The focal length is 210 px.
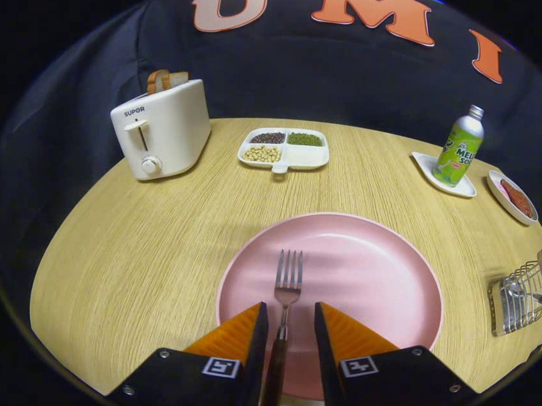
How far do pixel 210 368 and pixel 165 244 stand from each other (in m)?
0.203

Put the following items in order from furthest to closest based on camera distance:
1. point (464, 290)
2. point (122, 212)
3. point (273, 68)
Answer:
1. point (273, 68)
2. point (122, 212)
3. point (464, 290)

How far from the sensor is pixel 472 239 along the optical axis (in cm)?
20.6

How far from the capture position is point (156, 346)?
0.131 metres

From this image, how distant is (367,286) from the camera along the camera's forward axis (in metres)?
0.173

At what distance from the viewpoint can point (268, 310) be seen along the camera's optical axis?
0.531 feet

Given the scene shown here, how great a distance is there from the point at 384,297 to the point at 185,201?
28.7 cm

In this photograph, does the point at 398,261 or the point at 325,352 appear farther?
the point at 398,261

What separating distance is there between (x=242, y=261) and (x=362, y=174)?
0.855ft

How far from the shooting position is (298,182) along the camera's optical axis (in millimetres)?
315

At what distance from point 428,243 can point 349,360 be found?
23.0 centimetres

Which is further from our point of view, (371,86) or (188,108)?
(371,86)

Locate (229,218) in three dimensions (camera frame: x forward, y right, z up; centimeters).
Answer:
(26.1, -5.3, -2.2)

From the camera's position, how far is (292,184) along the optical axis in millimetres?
310

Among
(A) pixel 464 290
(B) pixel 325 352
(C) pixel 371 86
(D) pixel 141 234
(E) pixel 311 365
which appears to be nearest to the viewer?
(B) pixel 325 352

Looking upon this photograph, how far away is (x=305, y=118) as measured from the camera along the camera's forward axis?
0.629 meters

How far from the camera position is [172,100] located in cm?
24.2

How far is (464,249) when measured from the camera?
195 mm

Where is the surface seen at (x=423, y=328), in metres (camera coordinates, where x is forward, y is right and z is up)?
(0.120, 0.136, -0.127)

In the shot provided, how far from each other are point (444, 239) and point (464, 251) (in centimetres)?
4.0

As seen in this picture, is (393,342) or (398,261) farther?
(398,261)

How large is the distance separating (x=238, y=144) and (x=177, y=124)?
0.571ft

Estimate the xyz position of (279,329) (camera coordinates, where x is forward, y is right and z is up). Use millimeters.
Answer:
(136, 4, -112)
